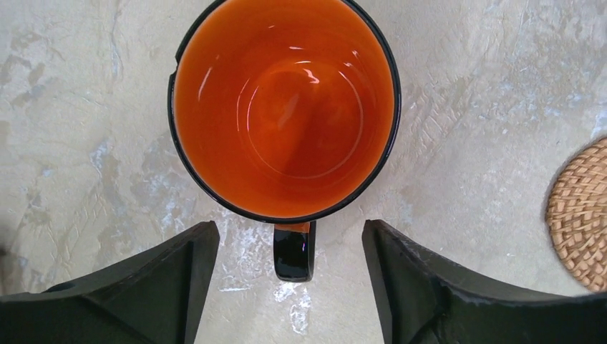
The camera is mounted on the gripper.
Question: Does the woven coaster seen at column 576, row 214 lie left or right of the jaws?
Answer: right

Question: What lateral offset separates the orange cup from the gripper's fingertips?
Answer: left: 0.6 cm

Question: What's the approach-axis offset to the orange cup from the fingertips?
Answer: approx. 8.3 cm

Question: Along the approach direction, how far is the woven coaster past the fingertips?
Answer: approx. 2.4 cm

